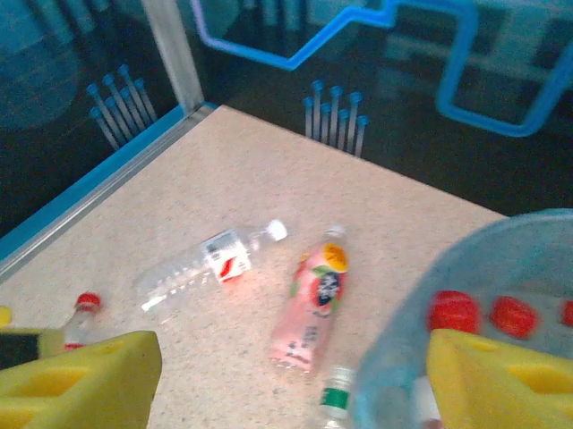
Scanning the photo from top to bottom, which of the red label located at (226, 266) or the green-capped bottle located at (336, 402) would you reach last?
Answer:
the green-capped bottle
Which edge should a side-to-side scan start from, right or left, if the green-capped bottle located at (336, 402) is meant to come ahead of the red label located at (226, 266)?
Answer:
right
If the red label located at (226, 266) were mistakenly moved to exactly where the green-capped bottle located at (336, 402) is, would it shift to the right or left?
Answer:
right
To tow the bin located at (474, 268) closer to the centre of the photo, which side of it should the rope be tied to, right or left?
Answer:
left
